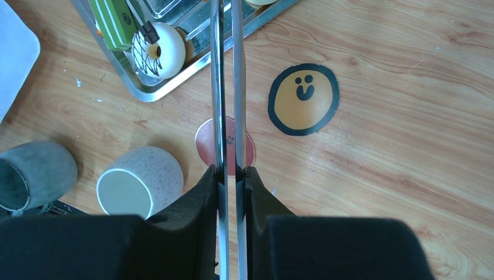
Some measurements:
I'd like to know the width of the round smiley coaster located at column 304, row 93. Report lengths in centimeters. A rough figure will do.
8 cm
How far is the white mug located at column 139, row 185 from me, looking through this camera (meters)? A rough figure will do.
0.29 m
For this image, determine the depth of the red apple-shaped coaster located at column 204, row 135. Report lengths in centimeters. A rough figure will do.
35 cm
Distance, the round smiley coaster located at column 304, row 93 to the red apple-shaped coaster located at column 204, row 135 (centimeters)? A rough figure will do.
14 cm
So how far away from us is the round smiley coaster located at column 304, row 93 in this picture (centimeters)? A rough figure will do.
30 cm
